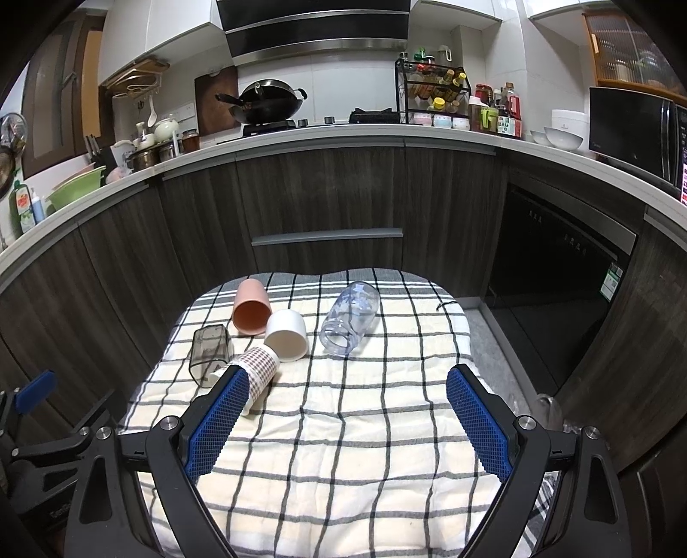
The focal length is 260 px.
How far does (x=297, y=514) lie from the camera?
0.700 feet

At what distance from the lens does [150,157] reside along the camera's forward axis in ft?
3.422

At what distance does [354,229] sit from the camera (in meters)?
0.973

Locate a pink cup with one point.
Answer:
(250, 305)

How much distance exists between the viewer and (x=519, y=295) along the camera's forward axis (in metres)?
0.821

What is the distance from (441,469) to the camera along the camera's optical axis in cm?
24.8

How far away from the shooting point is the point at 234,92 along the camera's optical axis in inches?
40.68

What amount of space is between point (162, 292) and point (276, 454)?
37.48 inches

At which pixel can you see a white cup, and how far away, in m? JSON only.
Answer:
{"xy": [286, 333], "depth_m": 0.381}

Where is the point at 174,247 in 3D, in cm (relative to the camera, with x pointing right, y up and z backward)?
(-76.9, 21.2, -98.6)

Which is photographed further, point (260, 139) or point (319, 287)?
point (260, 139)

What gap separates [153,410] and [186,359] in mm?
121

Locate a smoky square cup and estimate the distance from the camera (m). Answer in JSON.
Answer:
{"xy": [208, 346], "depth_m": 0.372}

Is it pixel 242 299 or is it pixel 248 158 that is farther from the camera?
pixel 248 158

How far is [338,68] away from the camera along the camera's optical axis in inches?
39.81

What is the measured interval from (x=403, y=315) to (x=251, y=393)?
302 millimetres

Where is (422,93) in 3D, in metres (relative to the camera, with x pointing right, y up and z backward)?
(0.379, 1.018, -1.011)

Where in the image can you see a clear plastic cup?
(350,316)

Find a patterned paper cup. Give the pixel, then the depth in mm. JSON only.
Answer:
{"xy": [259, 365], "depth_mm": 343}

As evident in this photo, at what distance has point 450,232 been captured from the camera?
969 mm

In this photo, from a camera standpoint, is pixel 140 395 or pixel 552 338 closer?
pixel 140 395

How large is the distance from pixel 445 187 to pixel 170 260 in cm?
115.7

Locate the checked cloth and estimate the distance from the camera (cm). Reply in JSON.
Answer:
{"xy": [343, 429], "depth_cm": 30.9}
